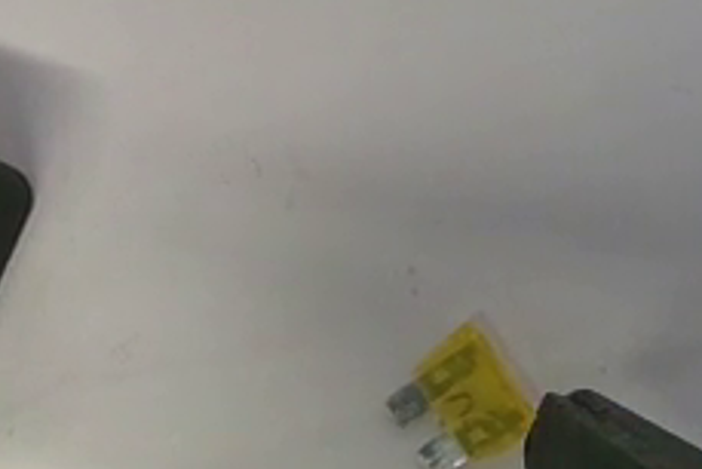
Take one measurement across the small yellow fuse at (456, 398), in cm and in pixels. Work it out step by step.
Actual span ≈ 1.7 cm
Endpoints: (430, 356), (492, 455)
Apparent span = √((492 − 430)² + (455 − 356)²) = 117 px
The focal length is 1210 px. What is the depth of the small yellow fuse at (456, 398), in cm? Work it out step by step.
Depth = focal length × actual span ÷ apparent span = 1210 × 1.7 ÷ 117 = 17.6 cm
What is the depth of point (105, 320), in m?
0.215
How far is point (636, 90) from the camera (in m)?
0.180
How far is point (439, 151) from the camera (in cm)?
19.2
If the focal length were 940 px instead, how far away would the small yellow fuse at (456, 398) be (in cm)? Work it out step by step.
Depth = focal length × actual span ÷ apparent span = 940 × 1.7 ÷ 117 = 13.7 cm
